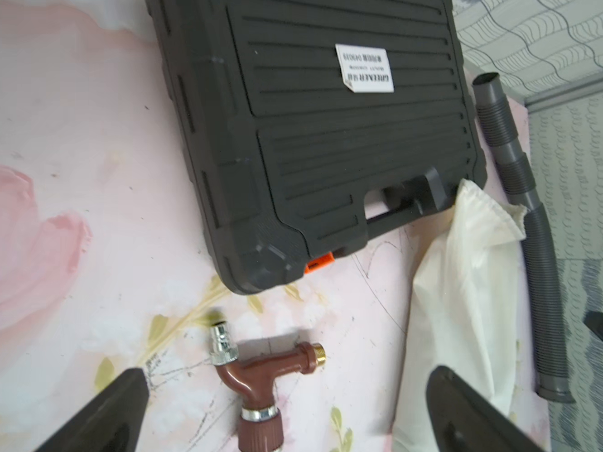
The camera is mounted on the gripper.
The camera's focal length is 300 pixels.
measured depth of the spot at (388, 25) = 31.1 cm.
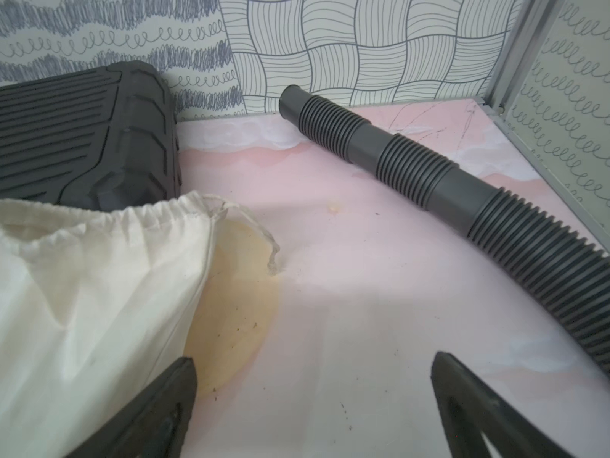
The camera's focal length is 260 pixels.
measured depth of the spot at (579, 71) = 28.0 cm.
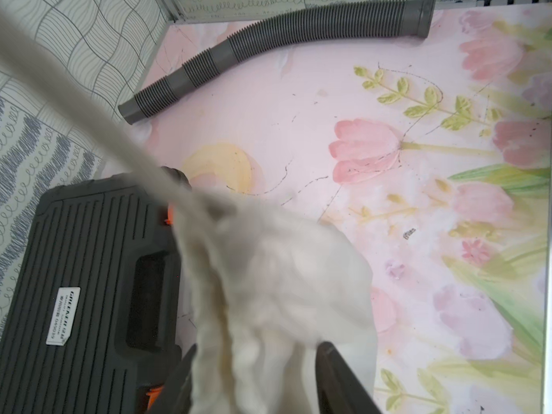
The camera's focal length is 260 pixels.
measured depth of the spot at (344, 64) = 45.5 cm.
